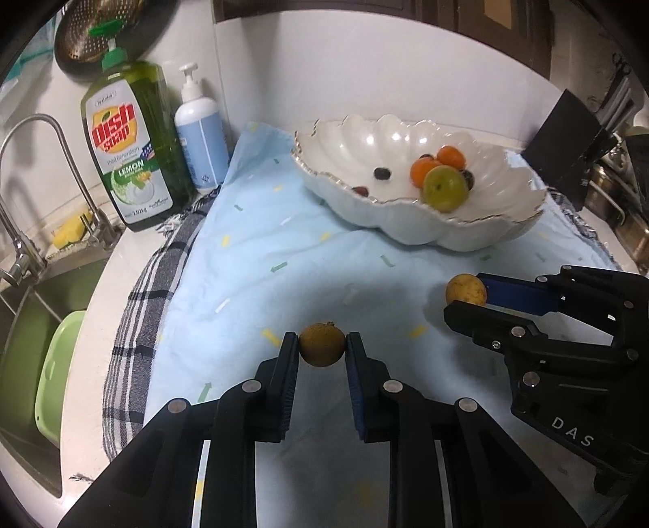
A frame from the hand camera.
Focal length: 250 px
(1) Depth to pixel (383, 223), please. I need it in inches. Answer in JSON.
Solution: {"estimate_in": 7.1}
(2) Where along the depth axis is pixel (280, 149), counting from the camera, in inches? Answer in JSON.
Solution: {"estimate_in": 12.8}
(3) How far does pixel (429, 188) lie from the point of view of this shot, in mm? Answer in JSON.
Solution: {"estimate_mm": 227}
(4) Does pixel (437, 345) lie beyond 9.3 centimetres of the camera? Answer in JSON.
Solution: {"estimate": true}
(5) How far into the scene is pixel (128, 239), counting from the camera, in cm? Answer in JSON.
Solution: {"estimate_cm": 26.3}
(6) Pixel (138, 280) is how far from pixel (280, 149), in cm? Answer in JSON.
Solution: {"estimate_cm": 25.7}
